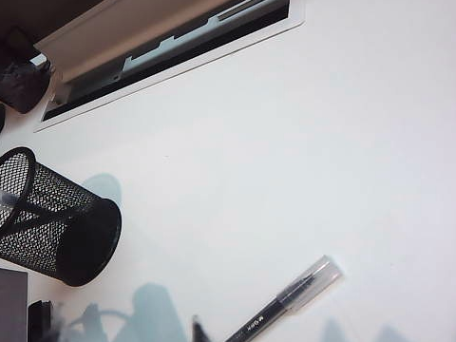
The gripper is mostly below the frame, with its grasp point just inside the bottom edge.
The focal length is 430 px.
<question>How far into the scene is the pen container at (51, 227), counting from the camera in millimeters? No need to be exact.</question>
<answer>roughly 338 mm</answer>
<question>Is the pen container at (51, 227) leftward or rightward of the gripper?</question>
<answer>left</answer>
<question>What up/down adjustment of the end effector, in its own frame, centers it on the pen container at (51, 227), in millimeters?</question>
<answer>down: 139 mm</answer>
